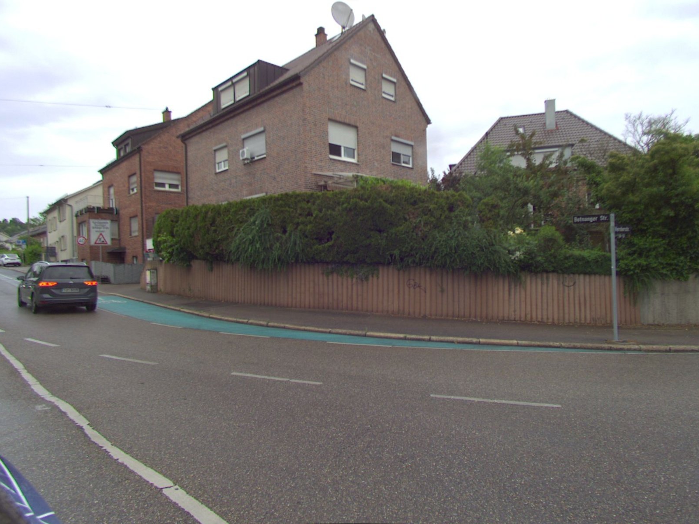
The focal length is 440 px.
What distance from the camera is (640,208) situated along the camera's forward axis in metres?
12.9

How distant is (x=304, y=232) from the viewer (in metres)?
14.7

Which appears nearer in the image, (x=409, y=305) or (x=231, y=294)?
(x=409, y=305)

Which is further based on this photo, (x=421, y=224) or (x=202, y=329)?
(x=421, y=224)

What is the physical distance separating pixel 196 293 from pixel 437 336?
1193 centimetres

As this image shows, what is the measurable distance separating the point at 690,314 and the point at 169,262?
20.3m

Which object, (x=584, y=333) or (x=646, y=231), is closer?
(x=584, y=333)

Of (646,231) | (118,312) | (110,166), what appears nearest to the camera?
(646,231)

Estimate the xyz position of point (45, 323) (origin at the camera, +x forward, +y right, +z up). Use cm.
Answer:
(1221, -843, -166)

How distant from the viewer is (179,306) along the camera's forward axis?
16.5m

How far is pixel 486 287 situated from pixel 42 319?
13471 millimetres

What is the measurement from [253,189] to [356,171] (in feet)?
15.8

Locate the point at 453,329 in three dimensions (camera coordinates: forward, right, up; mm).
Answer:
(11442, 2732, -1742)

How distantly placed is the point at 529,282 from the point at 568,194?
32.5 feet

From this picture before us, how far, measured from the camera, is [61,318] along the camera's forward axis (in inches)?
526

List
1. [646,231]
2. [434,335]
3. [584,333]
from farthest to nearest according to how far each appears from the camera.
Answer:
1. [646,231]
2. [584,333]
3. [434,335]

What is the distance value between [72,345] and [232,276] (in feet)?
27.4

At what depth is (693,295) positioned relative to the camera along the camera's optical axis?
14235 mm

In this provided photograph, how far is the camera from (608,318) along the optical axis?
13758 millimetres

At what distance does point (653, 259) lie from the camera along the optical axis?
1342cm

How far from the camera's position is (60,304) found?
13182mm

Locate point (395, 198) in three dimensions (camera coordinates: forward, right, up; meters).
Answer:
(13.71, 1.44, 1.95)

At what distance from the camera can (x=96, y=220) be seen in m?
31.9
